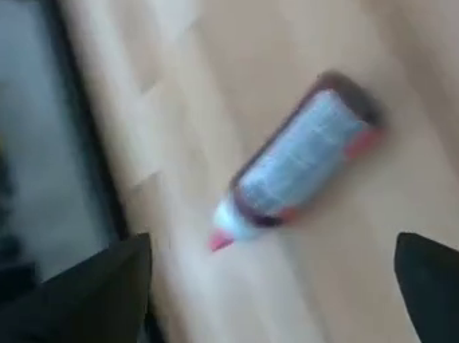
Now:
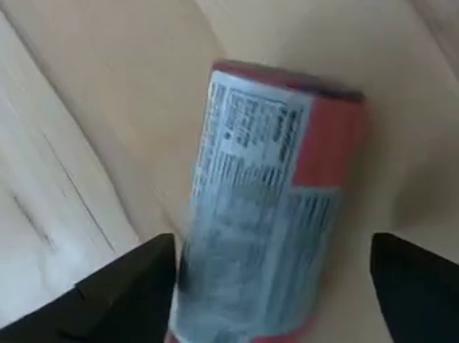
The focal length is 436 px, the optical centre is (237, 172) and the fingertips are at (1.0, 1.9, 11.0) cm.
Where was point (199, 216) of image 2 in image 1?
[283, 149]
